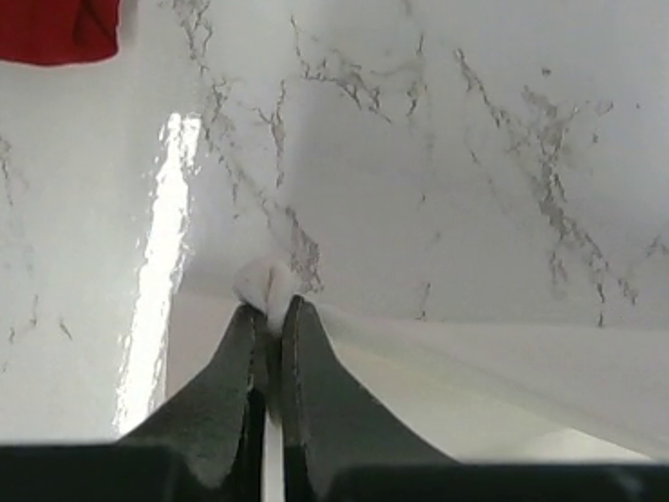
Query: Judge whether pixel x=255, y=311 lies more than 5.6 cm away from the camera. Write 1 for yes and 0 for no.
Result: 1
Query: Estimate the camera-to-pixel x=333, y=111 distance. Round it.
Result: Roughly 25 cm from the viewpoint.
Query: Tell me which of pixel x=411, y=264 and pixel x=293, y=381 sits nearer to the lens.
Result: Pixel x=293, y=381 is closest.
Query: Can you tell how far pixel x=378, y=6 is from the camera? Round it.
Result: 24 cm.
